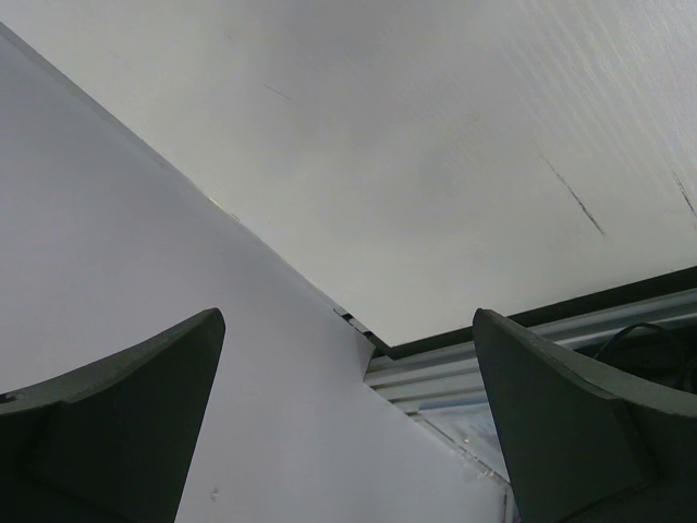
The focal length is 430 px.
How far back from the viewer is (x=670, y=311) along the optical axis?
0.865 feet

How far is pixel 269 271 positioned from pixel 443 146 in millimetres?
245

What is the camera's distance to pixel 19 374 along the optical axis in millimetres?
272

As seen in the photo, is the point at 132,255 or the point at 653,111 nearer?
the point at 653,111

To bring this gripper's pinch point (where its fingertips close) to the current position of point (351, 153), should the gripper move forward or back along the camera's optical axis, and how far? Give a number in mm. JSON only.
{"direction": "forward", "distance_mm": 98}

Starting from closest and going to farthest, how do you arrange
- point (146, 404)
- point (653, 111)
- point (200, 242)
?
point (146, 404) → point (653, 111) → point (200, 242)

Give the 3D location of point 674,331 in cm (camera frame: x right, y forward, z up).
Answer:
(20.8, 27.2, -4.1)

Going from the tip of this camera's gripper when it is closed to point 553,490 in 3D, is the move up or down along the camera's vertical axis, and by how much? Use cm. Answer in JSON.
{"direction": "down", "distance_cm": 3.1}

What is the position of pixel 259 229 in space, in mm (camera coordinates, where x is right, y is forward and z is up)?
(-70, 329, 30)

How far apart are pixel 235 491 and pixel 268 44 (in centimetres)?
32.2

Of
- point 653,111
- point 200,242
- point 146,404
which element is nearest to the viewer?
point 146,404

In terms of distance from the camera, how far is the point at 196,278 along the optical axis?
371mm

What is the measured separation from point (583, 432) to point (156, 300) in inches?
13.08

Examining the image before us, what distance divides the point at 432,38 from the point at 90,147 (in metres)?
0.294

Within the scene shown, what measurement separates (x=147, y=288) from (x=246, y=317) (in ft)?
0.294

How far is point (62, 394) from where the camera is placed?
7.5 cm

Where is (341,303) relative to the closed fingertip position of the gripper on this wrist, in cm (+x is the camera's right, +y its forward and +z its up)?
(-0.7, 21.7, -1.3)

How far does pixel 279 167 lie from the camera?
0.274 m

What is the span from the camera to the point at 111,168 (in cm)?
35.1

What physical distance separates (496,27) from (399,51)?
0.043 metres

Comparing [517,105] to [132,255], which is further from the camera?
[132,255]

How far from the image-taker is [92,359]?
0.990 ft

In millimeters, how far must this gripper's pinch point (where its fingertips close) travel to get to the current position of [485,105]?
126

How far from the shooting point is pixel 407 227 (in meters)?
0.276

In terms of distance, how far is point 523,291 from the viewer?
0.285 meters

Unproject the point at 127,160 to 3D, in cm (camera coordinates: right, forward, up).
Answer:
(-19.0, 36.1, 9.2)

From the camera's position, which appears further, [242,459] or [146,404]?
[242,459]
